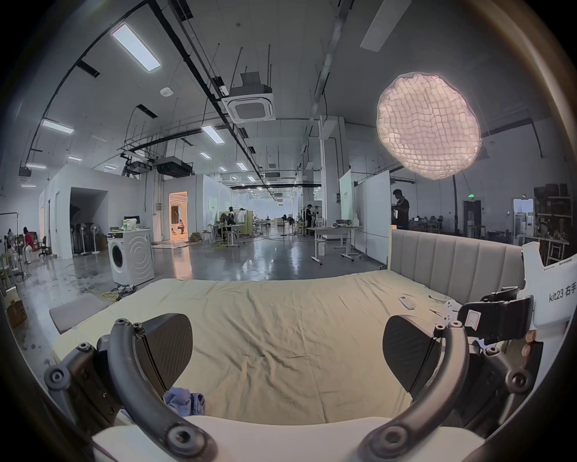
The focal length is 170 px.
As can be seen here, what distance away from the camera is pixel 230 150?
278.42 inches

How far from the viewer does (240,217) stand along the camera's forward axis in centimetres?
719.7

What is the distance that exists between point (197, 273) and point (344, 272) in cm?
269.3

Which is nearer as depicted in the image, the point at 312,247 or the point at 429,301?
the point at 429,301

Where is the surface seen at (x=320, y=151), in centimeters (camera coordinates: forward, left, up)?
(644.6, -130.1, 330.3)

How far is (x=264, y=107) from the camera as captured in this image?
9.618ft

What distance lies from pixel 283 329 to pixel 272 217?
23.647 feet

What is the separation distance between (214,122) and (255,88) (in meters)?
2.987

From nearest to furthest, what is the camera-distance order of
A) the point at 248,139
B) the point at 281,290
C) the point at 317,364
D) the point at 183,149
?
1. the point at 317,364
2. the point at 281,290
3. the point at 183,149
4. the point at 248,139

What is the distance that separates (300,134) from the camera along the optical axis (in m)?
7.124

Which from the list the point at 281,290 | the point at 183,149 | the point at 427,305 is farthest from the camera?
the point at 183,149

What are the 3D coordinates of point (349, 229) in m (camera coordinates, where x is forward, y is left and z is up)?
(3.551, -1.309, 0.046)

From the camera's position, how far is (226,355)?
46.6 centimetres

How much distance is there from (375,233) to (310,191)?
16.085 feet

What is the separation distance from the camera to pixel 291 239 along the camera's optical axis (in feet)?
22.671

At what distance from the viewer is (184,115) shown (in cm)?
466.7

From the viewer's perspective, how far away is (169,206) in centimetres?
642.7

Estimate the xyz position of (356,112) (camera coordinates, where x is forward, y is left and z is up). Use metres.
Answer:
(5.341, -2.656, 4.686)

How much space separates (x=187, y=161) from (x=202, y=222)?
295.5 cm

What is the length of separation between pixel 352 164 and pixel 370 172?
1.066 meters

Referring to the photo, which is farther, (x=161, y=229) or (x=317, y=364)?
(x=161, y=229)

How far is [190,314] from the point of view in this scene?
0.705 m

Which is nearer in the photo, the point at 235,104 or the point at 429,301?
the point at 429,301
